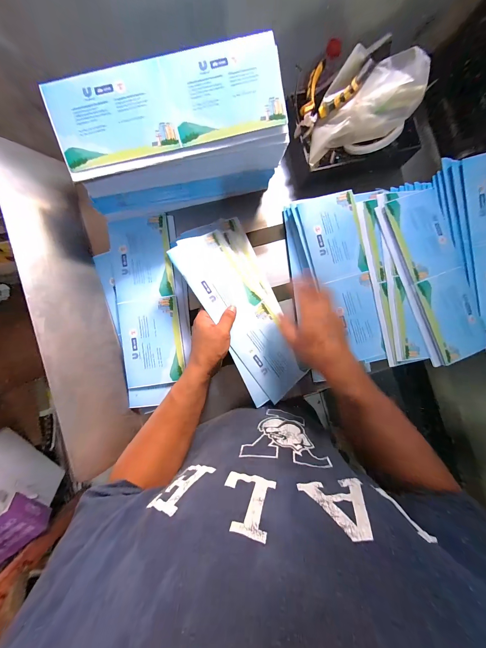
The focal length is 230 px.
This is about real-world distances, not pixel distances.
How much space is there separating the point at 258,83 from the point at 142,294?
1.157 feet

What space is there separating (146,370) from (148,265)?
19.0 centimetres

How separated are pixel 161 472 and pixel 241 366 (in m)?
0.187

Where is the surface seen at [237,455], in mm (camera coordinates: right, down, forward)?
(-6, 157, 278)

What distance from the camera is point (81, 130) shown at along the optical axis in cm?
30.3

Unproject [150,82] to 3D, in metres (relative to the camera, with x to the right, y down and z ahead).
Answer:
(-0.121, -0.317, 0.305)

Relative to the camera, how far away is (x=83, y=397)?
0.370 m

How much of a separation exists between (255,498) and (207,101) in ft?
1.545

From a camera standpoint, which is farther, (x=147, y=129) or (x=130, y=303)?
(x=130, y=303)

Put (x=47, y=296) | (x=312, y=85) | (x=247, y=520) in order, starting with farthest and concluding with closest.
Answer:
(x=312, y=85), (x=47, y=296), (x=247, y=520)

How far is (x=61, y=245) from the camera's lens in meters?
0.403

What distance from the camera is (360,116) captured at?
38.1cm

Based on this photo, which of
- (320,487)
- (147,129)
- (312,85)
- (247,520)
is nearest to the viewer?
(247,520)

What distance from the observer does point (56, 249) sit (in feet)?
1.294

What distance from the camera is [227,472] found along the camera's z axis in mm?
249

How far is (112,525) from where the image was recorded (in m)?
0.230

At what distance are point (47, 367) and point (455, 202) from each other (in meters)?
0.735

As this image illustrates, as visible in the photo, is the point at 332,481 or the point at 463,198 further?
the point at 463,198

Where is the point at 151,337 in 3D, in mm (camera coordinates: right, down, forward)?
(-165, 25, 420)

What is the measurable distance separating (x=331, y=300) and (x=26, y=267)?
19.62 inches

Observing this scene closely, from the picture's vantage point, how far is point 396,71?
0.368 m

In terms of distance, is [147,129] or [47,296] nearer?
[147,129]

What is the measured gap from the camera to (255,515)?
19.9 cm
